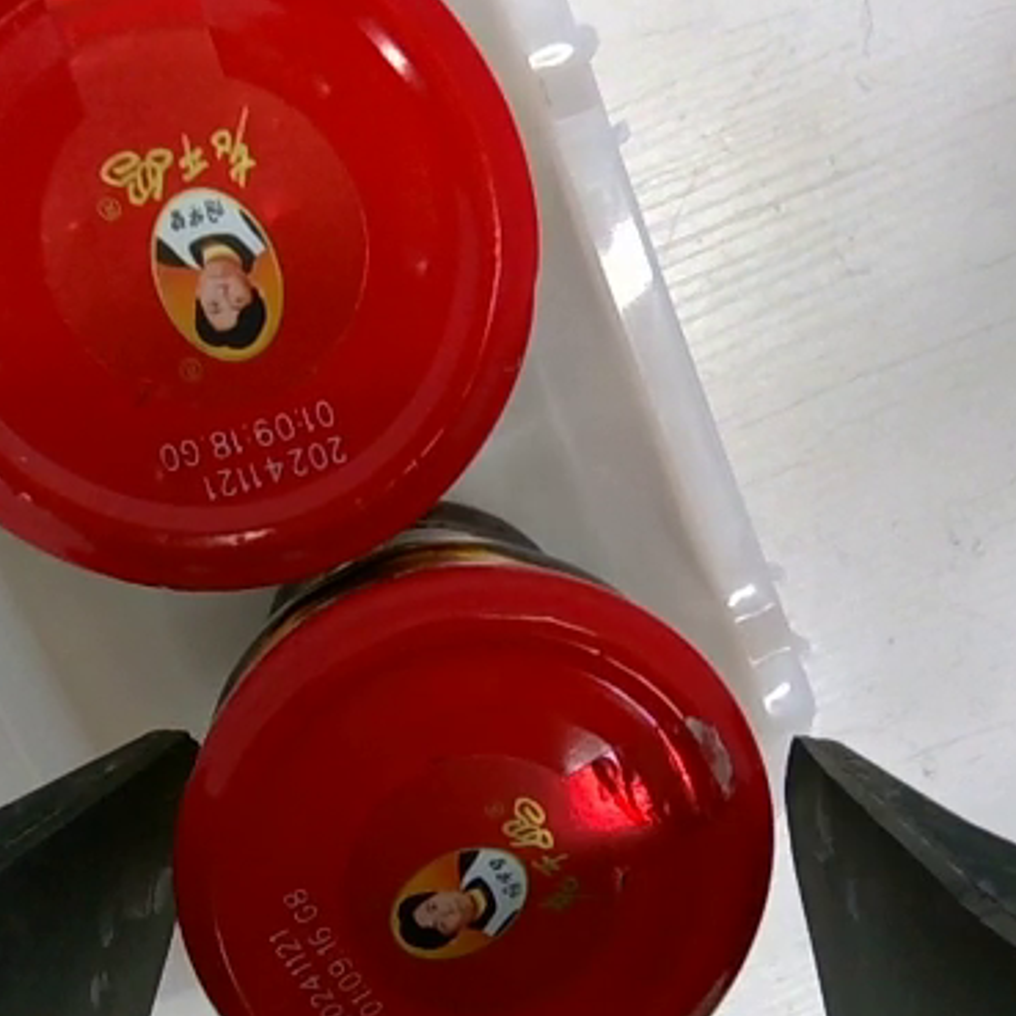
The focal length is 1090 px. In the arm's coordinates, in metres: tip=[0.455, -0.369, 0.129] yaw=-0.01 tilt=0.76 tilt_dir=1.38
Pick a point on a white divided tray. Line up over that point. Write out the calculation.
White divided tray: at (31, 662)
Where the gripper would land: (488, 759)
Offset right in the image ≈ -0.067 m
Offset up in the image ≈ 0.010 m
Image right, in the arm's axes = (cos(yaw), sin(yaw)) = (cos(-0.01), sin(-0.01)) = (1.000, -0.010)
Image up, in the arm's axes = (-sin(yaw), cos(yaw)) = (0.010, 1.000)
Move = offset right * image right + offset up * image up = -0.067 * (1.000, -0.010) + 0.010 * (0.010, 1.000) = (-0.067, 0.011) m
Target = tip + move = (0.455, -0.369) + (-0.067, 0.011) = (0.388, -0.358) m
Distance to move = sqrt((-0.067)^2 + 0.011^2) = 0.068 m
Lined up before moving (within 0.02 m)? 0.068 >= 0.02, so no
